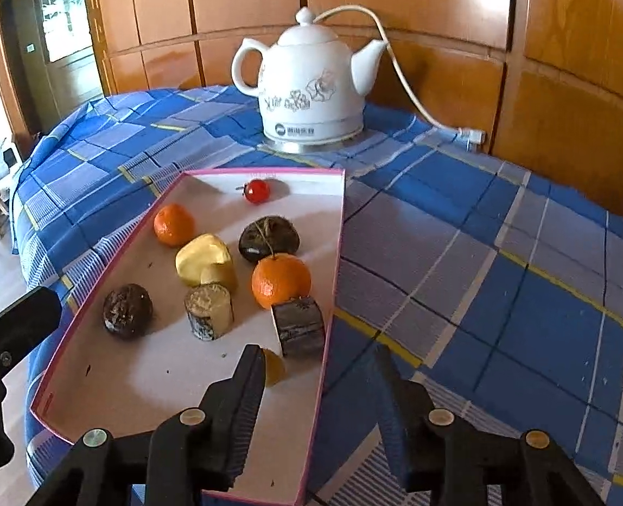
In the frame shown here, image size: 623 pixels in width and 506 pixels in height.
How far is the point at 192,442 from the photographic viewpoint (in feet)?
0.217

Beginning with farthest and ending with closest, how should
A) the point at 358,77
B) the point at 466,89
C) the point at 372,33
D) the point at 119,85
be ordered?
the point at 119,85, the point at 372,33, the point at 466,89, the point at 358,77

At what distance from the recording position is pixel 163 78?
36.30 inches

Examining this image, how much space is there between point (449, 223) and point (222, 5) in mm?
722

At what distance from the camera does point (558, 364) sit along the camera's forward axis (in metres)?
0.195

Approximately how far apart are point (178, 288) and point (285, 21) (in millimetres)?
578

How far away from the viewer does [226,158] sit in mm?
438

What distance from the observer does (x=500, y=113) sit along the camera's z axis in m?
0.416

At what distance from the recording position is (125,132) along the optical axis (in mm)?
620

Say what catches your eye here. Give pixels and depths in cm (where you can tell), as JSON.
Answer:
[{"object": "white ceramic electric kettle", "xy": [309, 88], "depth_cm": 38.1}, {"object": "pink-rimmed shallow box", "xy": [148, 373], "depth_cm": 20.2}, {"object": "yellow peeled fruit", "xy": [204, 260], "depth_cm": 25.8}, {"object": "small yellow fruit", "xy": [272, 365]}, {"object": "cherry tomato", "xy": [256, 191], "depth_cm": 33.6}]

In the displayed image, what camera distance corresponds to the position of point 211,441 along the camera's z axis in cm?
6.8

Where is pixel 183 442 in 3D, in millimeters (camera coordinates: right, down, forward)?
(-30, 43, 64)

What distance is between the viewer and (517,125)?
405 mm

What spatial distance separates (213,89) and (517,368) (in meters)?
0.842

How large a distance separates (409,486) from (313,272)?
21.0 centimetres

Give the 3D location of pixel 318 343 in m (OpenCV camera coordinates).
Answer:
(0.004, 0.054, 0.195)

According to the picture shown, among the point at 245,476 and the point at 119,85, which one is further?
the point at 119,85

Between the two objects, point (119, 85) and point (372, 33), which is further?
point (119, 85)
